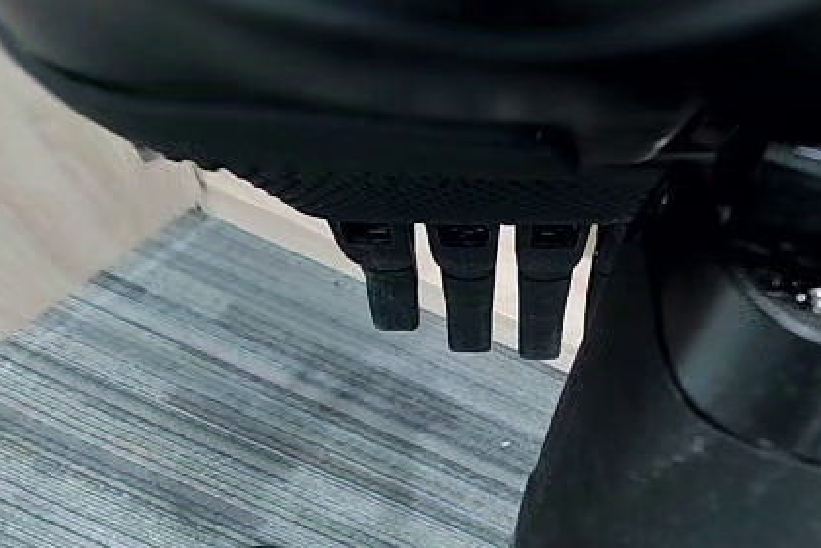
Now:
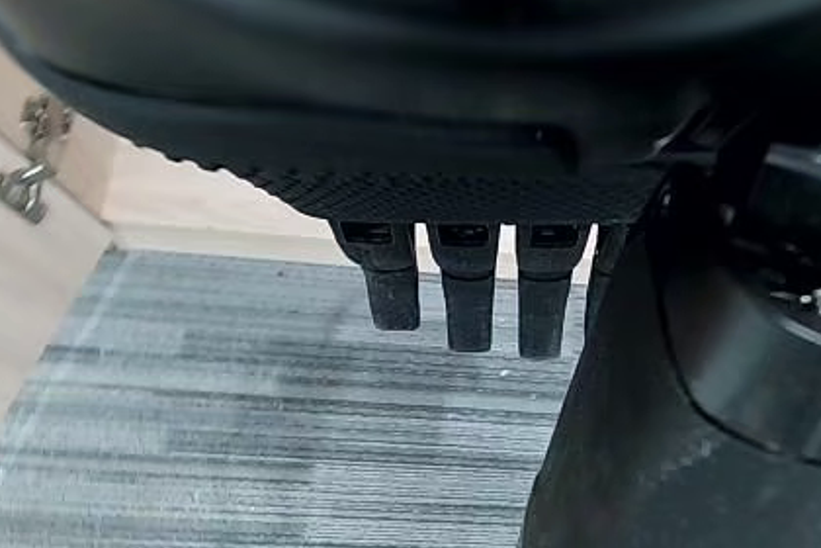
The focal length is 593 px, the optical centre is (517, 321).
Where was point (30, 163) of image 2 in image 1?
hidden
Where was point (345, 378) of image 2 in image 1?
[355, 395]
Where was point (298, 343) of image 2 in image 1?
[325, 348]
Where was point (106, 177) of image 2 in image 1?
hidden
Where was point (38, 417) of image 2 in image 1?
[64, 330]
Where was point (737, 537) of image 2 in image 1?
on the gripper
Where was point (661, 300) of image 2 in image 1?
on the gripper
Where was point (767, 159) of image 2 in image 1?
on the gripper
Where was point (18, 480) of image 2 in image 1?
[18, 380]
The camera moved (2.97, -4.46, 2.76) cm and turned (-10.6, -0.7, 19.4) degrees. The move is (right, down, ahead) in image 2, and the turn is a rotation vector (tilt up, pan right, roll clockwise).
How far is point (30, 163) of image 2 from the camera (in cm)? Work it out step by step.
Same point in image 1: hidden, so can't triangulate
Estimated depth ≈ 47.4 cm
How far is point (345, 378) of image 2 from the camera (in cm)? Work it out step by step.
Same point in image 1: (355, 395)
Lens distortion: small
Without the rotation = (355, 395) rotated by (10.6, 0.7, -19.4) degrees = (380, 334)
Disparity in y = 334 - 378 = -44 px
Pixels from centre = 334 - 321 = 13 px
Depth = (focal length × move down - pixels from centre × move ahead) / disparity = (593 × (-4.46) - 13 × 2.76) / (-44) = (-2644.78 - 35.88) / (-44) = -2680.66 / (-44) = 60.9 cm
